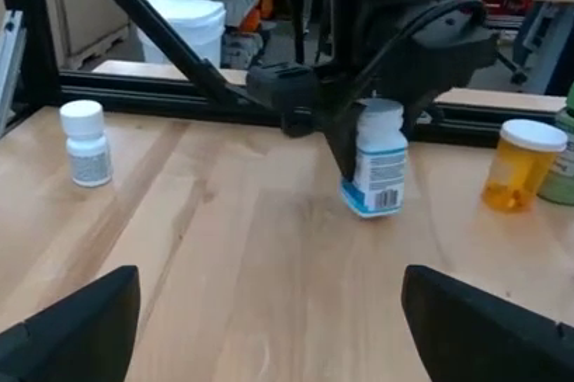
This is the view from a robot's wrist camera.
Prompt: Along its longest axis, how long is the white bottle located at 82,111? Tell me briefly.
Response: 72 millimeters, roughly.

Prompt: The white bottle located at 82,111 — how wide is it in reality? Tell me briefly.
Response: roughly 32 millimeters

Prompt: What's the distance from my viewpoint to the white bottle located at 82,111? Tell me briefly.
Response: Maybe 364 millimeters.

